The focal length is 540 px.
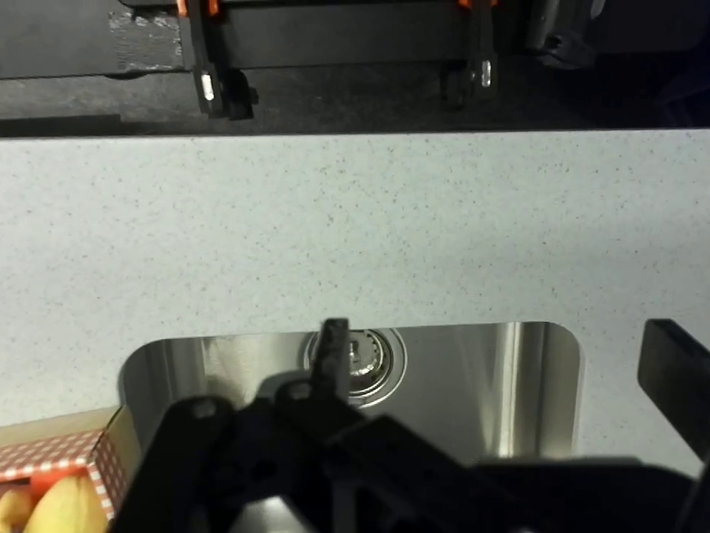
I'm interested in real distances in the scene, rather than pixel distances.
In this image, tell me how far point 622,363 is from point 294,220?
306mm

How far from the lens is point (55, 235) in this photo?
0.40 meters

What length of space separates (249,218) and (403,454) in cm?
33.5

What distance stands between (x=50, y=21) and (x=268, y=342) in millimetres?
324

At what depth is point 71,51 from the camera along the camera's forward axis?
1.402 ft

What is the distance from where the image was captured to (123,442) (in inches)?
16.27

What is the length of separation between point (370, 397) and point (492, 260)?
27.6 cm

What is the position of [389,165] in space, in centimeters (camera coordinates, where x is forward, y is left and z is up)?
(40.0, -2.6, 7.5)

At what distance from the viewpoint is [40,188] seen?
393 millimetres

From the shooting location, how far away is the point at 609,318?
0.45 m

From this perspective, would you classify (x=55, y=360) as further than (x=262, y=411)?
Yes

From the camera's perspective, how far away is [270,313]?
1.401 ft

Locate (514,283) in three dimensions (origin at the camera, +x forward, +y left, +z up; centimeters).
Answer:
(43.1, -12.9, -1.3)

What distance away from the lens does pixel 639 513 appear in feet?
0.27

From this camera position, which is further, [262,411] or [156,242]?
[156,242]

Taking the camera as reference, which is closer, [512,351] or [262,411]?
[262,411]

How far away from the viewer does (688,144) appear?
404mm

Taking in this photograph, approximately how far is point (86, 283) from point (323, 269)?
0.17m

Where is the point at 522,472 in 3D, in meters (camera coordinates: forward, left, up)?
(0.093, -0.029, -0.036)

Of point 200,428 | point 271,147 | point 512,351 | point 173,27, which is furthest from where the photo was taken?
point 512,351

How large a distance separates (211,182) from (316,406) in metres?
0.31

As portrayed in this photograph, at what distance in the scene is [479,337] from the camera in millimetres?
606

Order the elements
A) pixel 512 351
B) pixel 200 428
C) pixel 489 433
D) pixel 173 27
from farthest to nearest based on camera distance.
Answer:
pixel 489 433 → pixel 512 351 → pixel 173 27 → pixel 200 428
